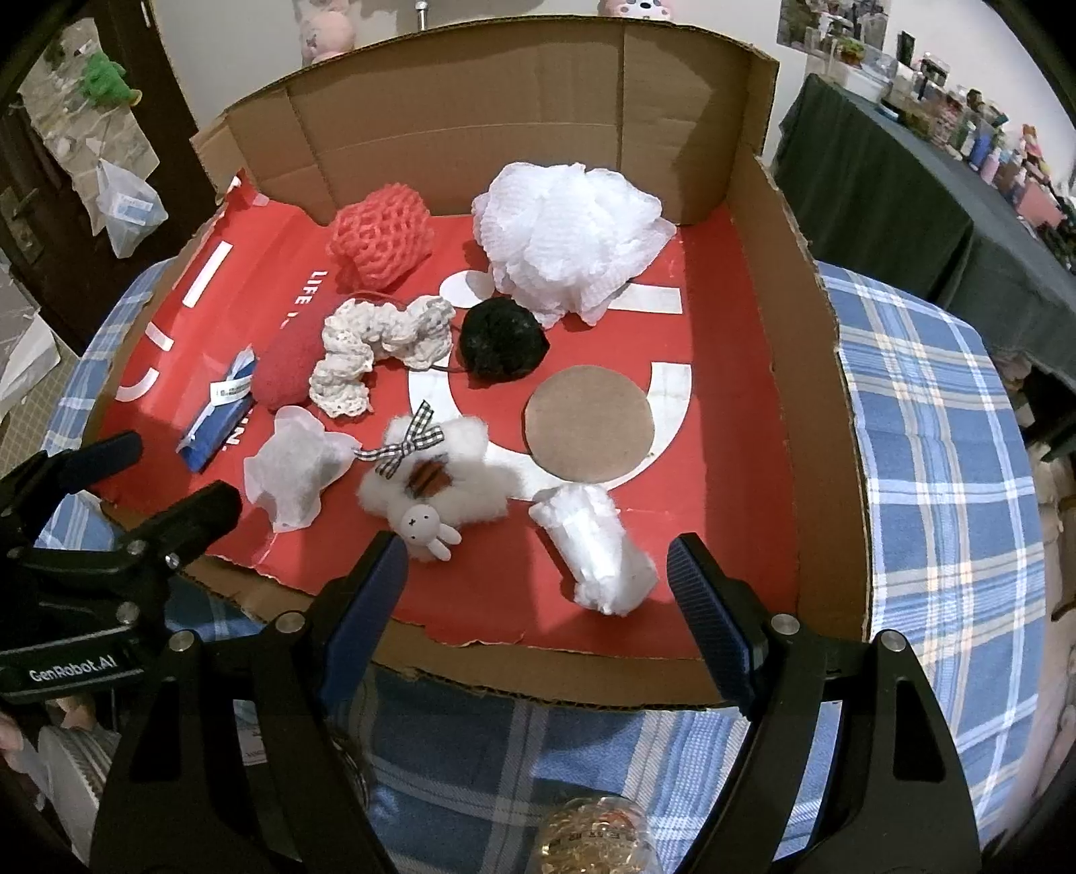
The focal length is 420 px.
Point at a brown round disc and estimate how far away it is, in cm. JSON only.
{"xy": [588, 423], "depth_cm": 17.4}
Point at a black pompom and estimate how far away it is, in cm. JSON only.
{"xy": [502, 338], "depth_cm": 17.1}
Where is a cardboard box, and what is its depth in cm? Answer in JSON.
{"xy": [666, 104], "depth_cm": 17.0}
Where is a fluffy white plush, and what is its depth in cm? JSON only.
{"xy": [479, 489], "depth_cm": 16.0}
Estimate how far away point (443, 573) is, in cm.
15.3
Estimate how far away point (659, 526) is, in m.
0.157
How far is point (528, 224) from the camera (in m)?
0.172
